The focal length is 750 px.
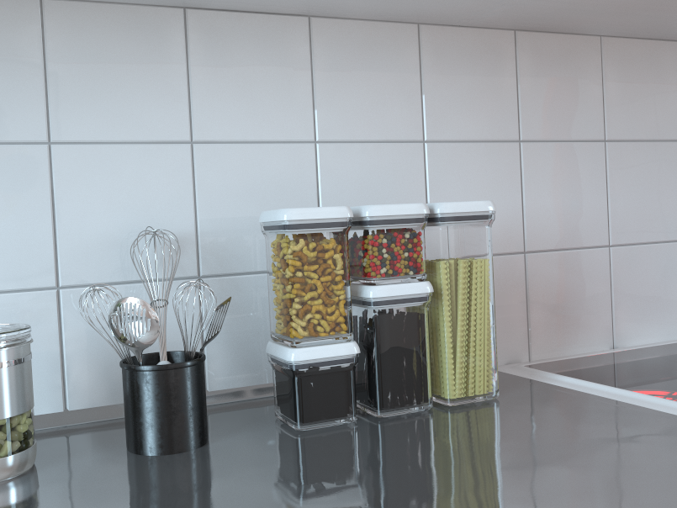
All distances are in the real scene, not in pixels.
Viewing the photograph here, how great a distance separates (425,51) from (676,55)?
0.54 meters

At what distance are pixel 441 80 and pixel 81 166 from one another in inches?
22.5

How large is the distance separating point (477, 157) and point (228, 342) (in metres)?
0.51

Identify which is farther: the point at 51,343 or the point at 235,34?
the point at 235,34

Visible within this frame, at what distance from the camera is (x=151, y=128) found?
995 mm

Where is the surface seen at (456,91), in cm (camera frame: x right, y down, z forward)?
(19, -26, 120)

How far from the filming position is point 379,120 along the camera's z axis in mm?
1144

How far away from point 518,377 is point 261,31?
0.63m

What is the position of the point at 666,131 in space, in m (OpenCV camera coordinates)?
(0.60, -0.23, 1.40)

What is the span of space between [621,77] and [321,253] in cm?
78

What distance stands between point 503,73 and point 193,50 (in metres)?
0.52

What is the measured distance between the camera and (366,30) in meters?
1.13

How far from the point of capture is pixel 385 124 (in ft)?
3.77

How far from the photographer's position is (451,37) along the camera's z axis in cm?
120

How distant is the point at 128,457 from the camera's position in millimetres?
796

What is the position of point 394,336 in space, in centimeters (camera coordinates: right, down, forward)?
(7, 10, 92)

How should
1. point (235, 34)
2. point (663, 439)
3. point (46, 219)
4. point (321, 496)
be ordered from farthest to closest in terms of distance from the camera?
point (235, 34) → point (46, 219) → point (663, 439) → point (321, 496)

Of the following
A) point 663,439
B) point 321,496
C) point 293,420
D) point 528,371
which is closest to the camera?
point 321,496

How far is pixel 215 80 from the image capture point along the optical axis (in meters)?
1.03

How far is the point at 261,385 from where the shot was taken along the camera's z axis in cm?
106

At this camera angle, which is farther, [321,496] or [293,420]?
[293,420]

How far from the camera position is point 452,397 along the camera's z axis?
3.14ft
